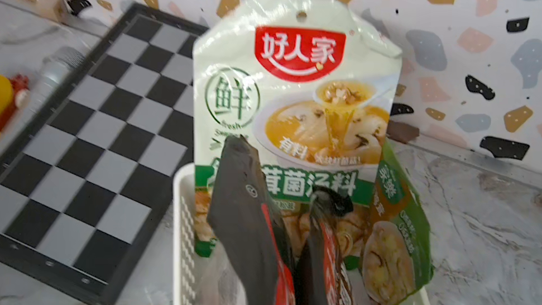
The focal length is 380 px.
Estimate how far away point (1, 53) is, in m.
0.53
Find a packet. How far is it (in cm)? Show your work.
Location: (297, 67)
Edge pixels: (194, 122), (385, 137)
Span in the image = √((385 - 194)² + (137 - 122)²) = 192 px
Physical span ≈ 17.4 cm
Distance from the camera = focal length × physical span / span in the image = 380 × 17.4 / 192 = 34.4 cm
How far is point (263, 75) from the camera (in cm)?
32.7
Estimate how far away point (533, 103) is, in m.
0.43
